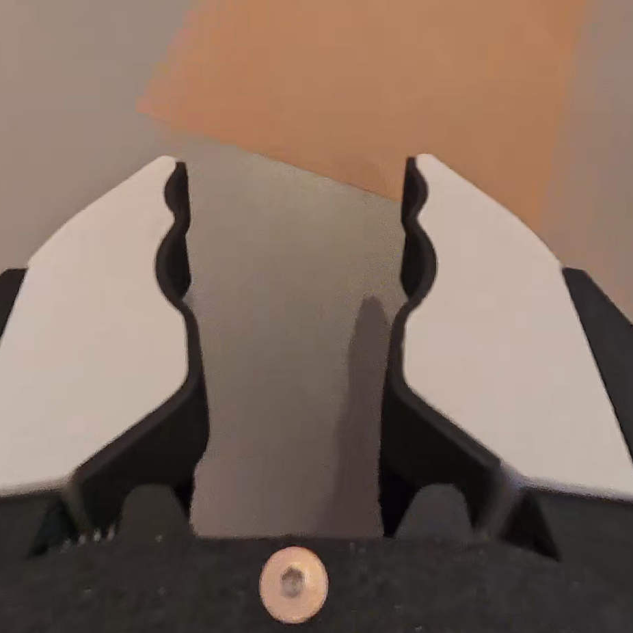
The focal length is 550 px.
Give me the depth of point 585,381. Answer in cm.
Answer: 7.6
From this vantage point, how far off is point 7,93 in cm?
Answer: 18.8
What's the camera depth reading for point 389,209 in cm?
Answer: 19.5
